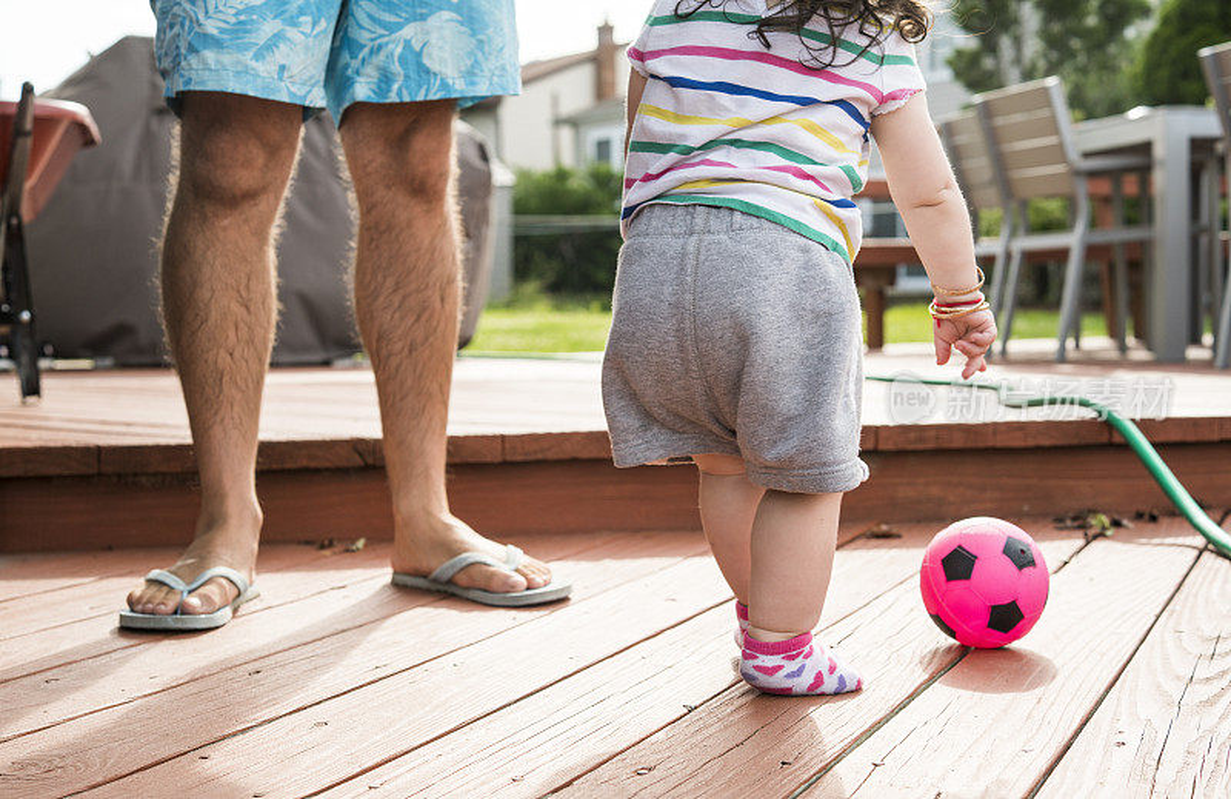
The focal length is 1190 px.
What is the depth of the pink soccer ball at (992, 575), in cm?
145.9
